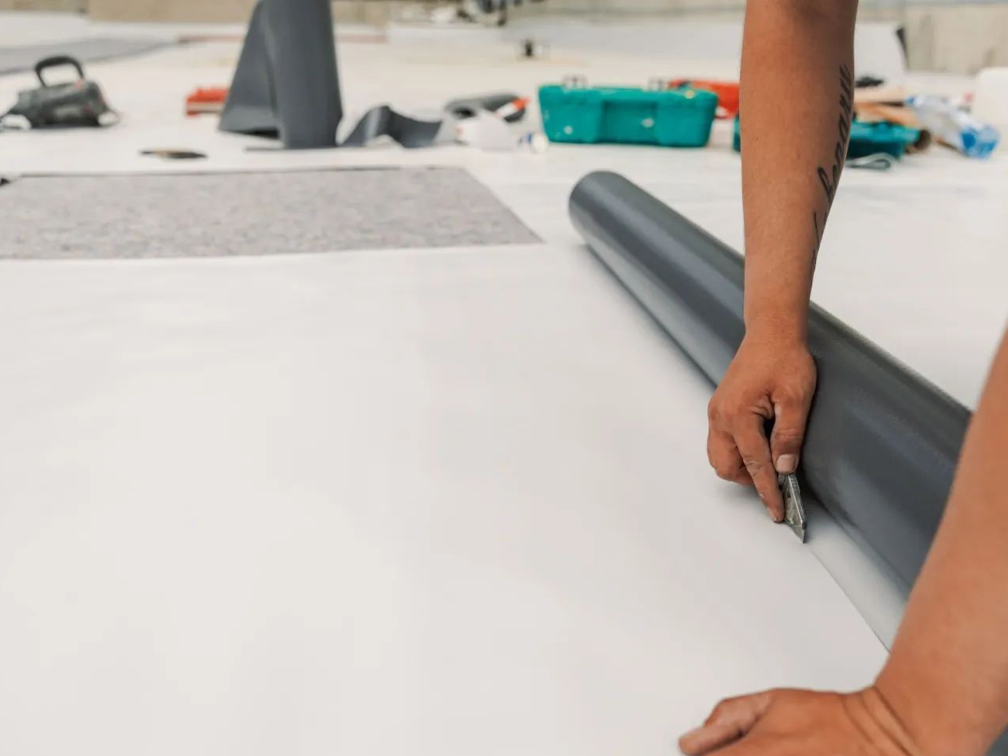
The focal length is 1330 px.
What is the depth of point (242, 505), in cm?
100.6
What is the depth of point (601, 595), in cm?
91.4
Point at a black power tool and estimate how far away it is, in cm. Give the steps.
Pixel: (61, 99)
Edges: (19, 97), (108, 101)
Apparent size = sqrt((108 - 19)^2 + (101 - 97)^2) = 89 px
True size ≈ 19.5 cm
Distance = focal length * true size / apparent size = 1330 * 19.5 / 89 = 291.4 cm
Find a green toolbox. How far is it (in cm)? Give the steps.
Pixel: (627, 115)
Edges: (542, 111), (714, 118)
Apparent size = sqrt((714 - 542)^2 + (118 - 111)^2) = 172 px
True size ≈ 38.4 cm
Distance = focal length * true size / apparent size = 1330 * 38.4 / 172 = 296.9 cm
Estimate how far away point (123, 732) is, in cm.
78.1
